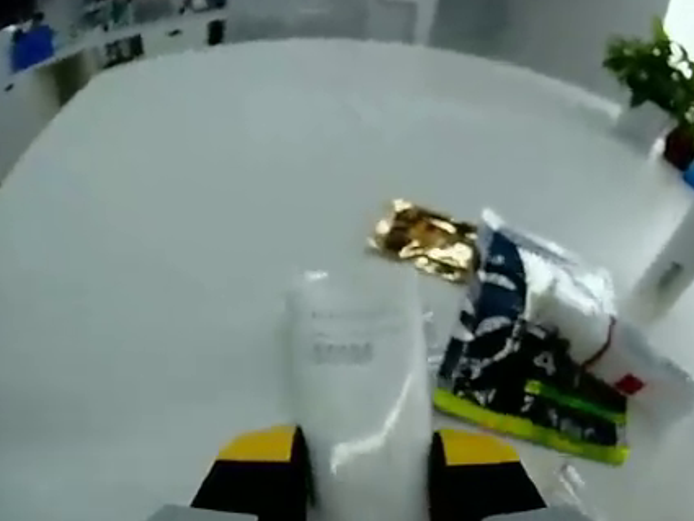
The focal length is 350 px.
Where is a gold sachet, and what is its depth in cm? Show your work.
Location: (418, 236)
Opposite edges: (377, 222), (474, 256)
Size in pixels = √((474 - 377)² + (256 - 222)²) = 103 px
Real size ≈ 6.7 cm
Depth = focal length × real size / size in pixels = 350 × 6.7 / 103 = 22.8 cm
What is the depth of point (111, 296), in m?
0.162
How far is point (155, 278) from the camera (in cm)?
17.5
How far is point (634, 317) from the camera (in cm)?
20.2
